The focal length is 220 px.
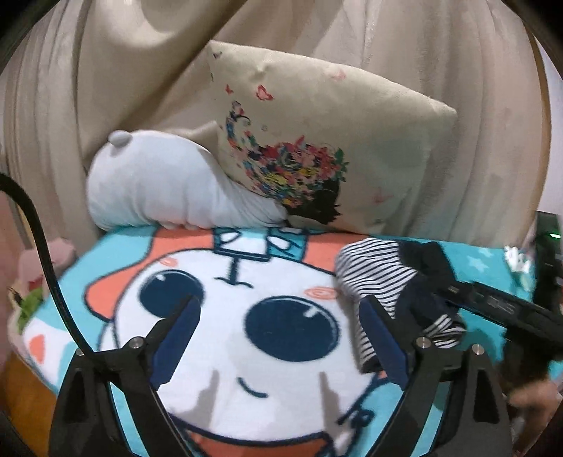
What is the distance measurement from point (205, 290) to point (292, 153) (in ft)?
0.708

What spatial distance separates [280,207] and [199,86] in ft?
1.011

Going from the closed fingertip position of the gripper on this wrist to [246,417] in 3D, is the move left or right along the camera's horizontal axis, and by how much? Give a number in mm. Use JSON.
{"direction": "left", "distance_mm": 29}

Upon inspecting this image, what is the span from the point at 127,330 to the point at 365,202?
0.378 meters

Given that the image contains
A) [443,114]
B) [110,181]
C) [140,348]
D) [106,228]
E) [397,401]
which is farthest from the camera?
[106,228]

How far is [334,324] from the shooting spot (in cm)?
22.4

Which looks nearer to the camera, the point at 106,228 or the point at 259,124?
the point at 259,124

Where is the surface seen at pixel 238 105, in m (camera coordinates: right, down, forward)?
(-0.057, -0.178, 0.253)

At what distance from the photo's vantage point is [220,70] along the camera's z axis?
0.743 feet

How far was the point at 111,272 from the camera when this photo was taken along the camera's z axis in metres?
0.272

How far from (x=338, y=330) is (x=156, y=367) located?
0.650ft

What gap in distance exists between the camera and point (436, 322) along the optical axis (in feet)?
0.549

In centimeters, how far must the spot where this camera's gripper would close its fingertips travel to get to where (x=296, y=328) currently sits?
11.3

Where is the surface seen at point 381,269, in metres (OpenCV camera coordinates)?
(0.118, 0.040, 0.229)

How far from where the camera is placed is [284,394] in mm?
155

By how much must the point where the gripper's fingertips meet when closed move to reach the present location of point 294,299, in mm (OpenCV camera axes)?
(18, 44, 127)

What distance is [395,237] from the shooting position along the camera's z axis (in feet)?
1.249

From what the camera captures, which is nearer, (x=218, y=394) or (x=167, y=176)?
(x=218, y=394)

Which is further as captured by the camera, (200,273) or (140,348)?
(200,273)

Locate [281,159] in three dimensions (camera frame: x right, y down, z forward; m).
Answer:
(0.003, -0.106, 0.286)

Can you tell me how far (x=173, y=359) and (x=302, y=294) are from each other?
20.4 cm

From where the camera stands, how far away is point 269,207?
1.184 feet

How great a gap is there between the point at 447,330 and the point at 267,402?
19.3 cm

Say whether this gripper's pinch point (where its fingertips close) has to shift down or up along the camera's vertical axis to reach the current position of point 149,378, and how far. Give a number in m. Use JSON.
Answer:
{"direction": "down", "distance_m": 0.017}

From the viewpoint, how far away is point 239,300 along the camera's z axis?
10.03 inches

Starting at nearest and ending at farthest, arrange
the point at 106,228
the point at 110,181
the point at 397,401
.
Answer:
the point at 397,401, the point at 110,181, the point at 106,228

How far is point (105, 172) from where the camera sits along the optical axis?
11.78 inches
